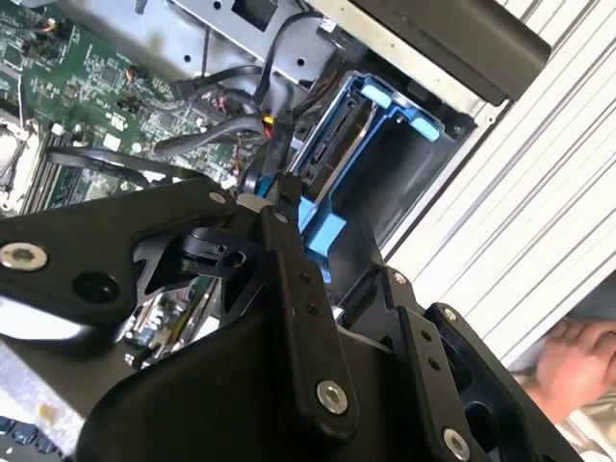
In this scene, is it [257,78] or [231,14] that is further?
[257,78]

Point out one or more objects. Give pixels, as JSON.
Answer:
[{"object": "disk wire", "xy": [276, 153]}]

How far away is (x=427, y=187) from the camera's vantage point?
212 mm

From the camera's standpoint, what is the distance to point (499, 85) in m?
0.180

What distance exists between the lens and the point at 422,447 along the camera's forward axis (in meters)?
0.066

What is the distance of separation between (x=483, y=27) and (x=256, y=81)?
0.203 m

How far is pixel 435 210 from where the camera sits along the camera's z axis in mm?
384

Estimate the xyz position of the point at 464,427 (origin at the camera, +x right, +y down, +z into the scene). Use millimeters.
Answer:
(30, 37, 71)

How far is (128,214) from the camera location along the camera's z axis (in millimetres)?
83

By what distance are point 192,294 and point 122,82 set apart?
19.3 cm

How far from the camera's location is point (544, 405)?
0.564 m

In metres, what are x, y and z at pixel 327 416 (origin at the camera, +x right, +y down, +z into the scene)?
(0.003, 0.030, 0.060)

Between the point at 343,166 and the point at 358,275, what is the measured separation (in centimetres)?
11.0

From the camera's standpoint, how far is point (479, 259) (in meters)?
0.403

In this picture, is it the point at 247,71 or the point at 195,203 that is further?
the point at 247,71

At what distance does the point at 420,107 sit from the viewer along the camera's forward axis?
20.2 cm

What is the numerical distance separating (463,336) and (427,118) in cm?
13.0

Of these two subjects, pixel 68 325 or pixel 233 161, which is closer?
pixel 68 325
